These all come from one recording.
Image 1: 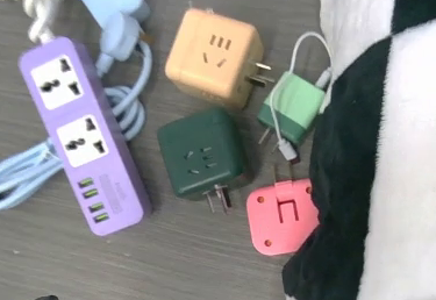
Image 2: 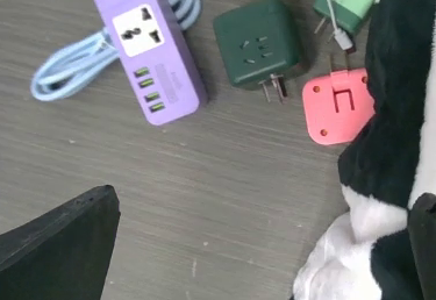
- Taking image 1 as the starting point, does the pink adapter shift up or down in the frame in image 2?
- up
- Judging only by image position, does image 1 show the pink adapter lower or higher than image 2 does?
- lower
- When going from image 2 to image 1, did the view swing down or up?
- up
